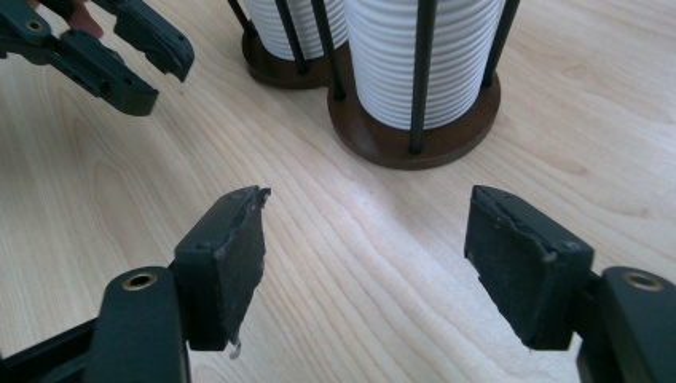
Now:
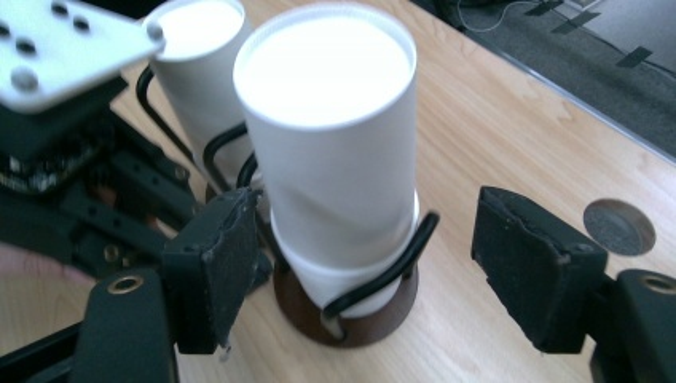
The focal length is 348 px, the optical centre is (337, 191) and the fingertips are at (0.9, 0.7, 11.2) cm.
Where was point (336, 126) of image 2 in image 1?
out of view
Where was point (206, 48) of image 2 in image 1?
out of view
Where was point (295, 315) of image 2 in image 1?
[362, 144]
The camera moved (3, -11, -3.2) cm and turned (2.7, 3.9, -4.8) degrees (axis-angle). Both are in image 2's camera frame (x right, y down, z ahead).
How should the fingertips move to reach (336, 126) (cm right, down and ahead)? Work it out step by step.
Match in image 1: out of view, so can't triangulate
Depth ≈ 10.5 cm
Right of the camera = (x - centre x) · depth / focal length = (336 - 337) · 10.5 / 348 = 0.0 cm
Down from the camera = (y - centre y) · depth / focal length = (126 - 191) · 10.5 / 348 = -2.0 cm
Offset = (right, down, depth) - fingertips = (0.0, -2.0, 10.5) - (0.9, 0.7, 11.2) = (-0.9, -2.7, -0.7) cm
Would the fingertips close on that exact spot? no
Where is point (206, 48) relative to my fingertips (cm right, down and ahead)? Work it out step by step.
Match in image 1: out of view, so can't triangulate
Depth ≈ 16.2 cm
Right of the camera = (x - centre x) · depth / focal length = (206 - 337) · 16.2 / 348 = -6.1 cm
Down from the camera = (y - centre y) · depth / focal length = (48 - 191) · 16.2 / 348 = -6.7 cm
Offset = (right, down, depth) - fingertips = (-6.1, -6.7, 16.2) - (0.9, 0.7, 11.2) = (-7.0, -7.4, 5.0) cm
Would the fingertips close on that exact spot? no
